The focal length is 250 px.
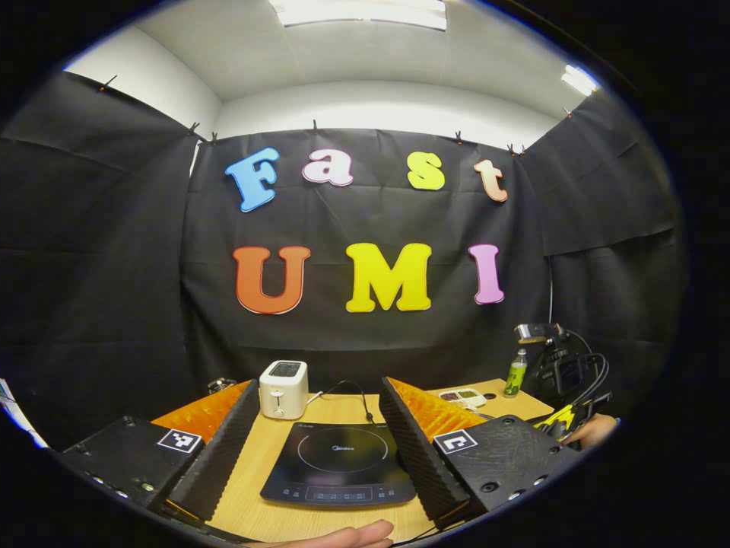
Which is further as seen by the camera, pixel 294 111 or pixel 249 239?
pixel 294 111

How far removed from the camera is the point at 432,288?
94.3cm

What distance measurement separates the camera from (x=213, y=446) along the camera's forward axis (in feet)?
0.183

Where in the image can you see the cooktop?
[338,463]

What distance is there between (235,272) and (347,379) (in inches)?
25.77

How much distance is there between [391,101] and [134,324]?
81.32 inches

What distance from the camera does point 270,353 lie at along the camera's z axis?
2.763ft

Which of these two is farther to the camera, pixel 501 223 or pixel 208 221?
pixel 501 223

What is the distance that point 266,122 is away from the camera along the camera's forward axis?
1372mm

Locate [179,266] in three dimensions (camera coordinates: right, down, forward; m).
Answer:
(-0.753, -0.041, 0.781)

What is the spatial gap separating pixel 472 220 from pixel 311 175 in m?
0.732

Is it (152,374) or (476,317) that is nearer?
(152,374)

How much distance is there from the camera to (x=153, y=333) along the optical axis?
0.596 metres

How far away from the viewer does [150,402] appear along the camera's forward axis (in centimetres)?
49.6

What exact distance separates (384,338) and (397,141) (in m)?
0.997

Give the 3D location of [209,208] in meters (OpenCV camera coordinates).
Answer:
(-0.641, -0.324, 0.835)

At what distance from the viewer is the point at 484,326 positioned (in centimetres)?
91.0

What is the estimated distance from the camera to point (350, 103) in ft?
4.539
